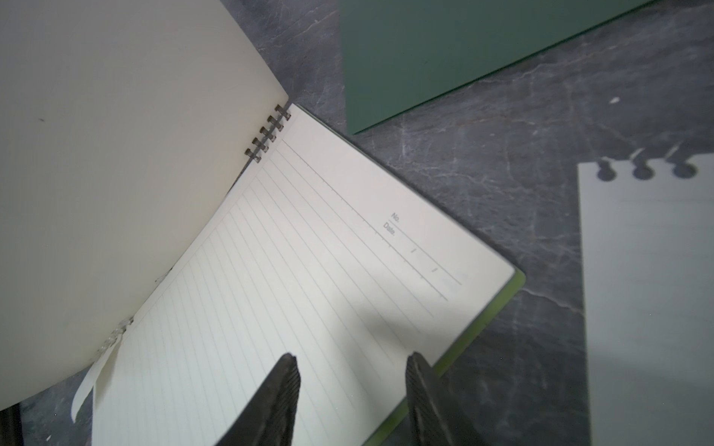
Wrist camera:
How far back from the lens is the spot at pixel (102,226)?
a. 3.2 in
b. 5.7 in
b
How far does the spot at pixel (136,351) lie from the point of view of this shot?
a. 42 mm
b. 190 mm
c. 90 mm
b
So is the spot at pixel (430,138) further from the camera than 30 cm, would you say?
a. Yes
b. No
b
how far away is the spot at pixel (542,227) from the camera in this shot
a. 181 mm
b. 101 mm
b
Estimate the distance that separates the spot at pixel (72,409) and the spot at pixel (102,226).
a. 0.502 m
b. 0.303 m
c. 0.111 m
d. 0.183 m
d
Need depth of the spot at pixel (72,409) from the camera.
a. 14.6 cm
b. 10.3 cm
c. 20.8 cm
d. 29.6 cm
c
